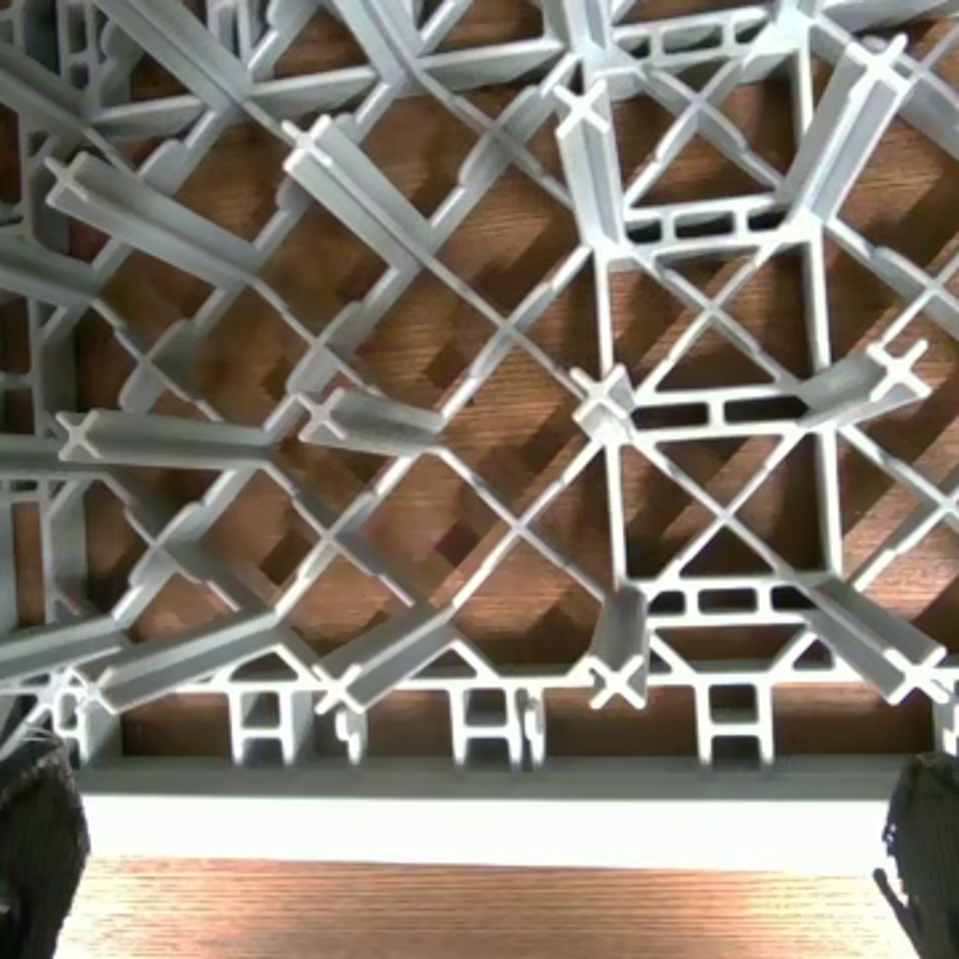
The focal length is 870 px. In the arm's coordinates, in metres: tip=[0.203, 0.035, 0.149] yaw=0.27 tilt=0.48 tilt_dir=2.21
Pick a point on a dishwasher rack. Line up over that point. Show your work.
Dishwasher rack: pixel (606, 400)
Spot straight below the gripper: (592, 609)
Offset right in the picture ≈ 0.009 m
Offset up in the picture ≈ 0.050 m
Picture right, in the arm's axes = (cos(yaw), sin(yaw)) = (cos(0.27), sin(0.27)) = (0.964, 0.267)
Picture up, in the arm's axes = (-sin(yaw), cos(yaw)) = (-0.267, 0.964)
Move = offset right * picture right + offset up * picture up = 0.009 * (0.964, 0.267) + 0.050 * (-0.267, 0.964) = (-0.005, 0.051) m
Target = tip + move = (0.203, 0.035) + (-0.005, 0.051) = (0.198, 0.086) m
Distance to move = sqrt((-0.005)^2 + 0.051^2) = 0.051 m
Lined up to begin with (within 0.02 m)? 0.051 >= 0.02, so no
